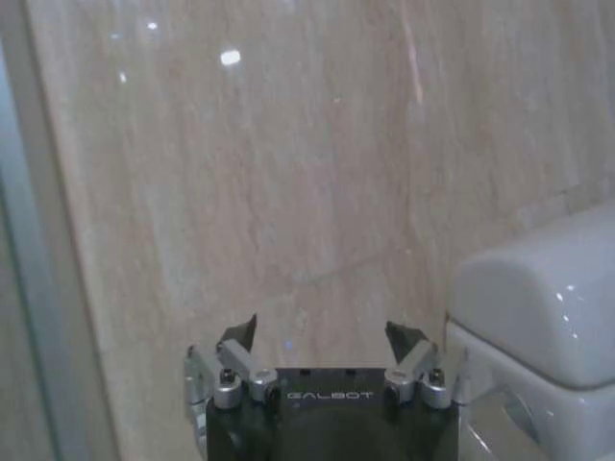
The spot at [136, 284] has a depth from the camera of 29.3 cm.
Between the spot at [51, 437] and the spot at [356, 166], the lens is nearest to the spot at [51, 437].
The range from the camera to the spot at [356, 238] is 33.0 cm.
